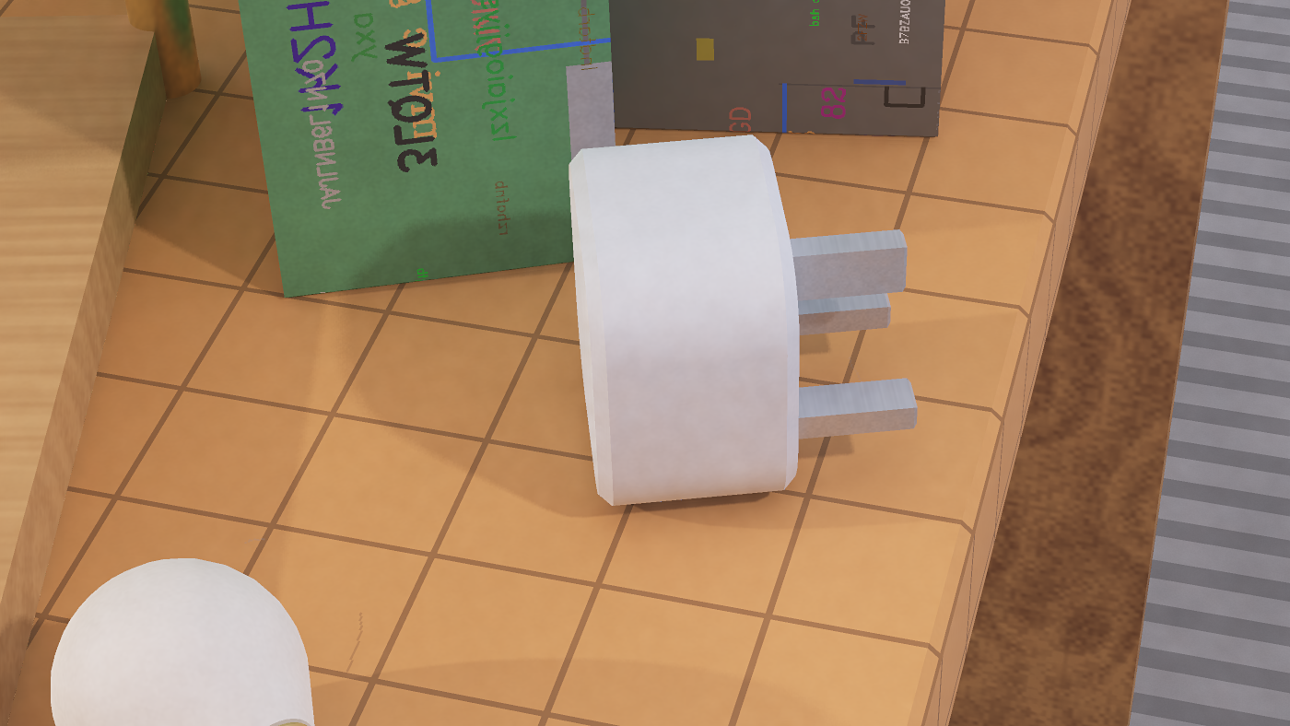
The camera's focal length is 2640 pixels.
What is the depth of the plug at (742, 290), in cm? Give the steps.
Real span ≈ 5.0 cm
Endpoints: (730, 136), (759, 492)
Span in the image = √((759 - 730)² + (492 - 136)²) = 357 px
Distance = focal length × real span / span in the image = 2640 × 5.0 / 357 = 37.0 cm
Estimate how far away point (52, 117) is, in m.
0.428
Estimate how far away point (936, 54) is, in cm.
42.8
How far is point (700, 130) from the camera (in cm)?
44.3
